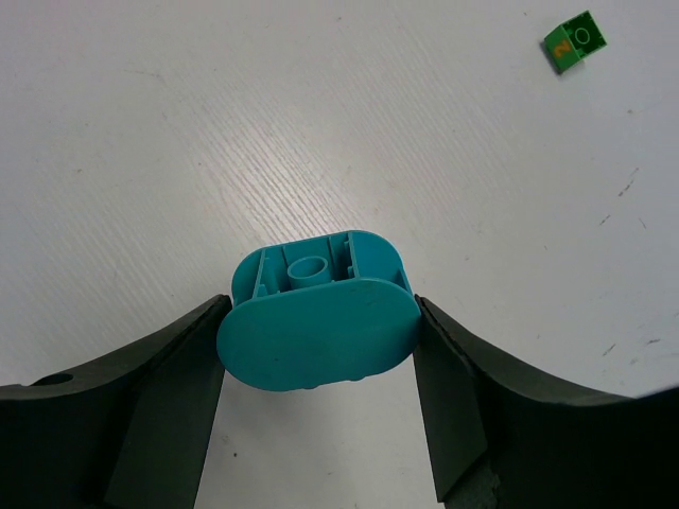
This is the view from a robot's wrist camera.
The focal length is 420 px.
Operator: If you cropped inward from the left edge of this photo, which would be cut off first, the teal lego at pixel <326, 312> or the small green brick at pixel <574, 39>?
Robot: the teal lego
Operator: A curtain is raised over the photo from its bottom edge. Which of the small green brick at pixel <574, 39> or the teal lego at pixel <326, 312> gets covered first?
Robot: the teal lego
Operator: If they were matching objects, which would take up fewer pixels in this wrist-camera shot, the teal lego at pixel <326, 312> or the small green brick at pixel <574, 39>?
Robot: the small green brick
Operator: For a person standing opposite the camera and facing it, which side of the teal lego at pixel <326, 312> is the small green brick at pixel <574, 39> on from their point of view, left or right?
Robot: left
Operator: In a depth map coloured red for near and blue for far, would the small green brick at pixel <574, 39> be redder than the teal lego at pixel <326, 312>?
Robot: no
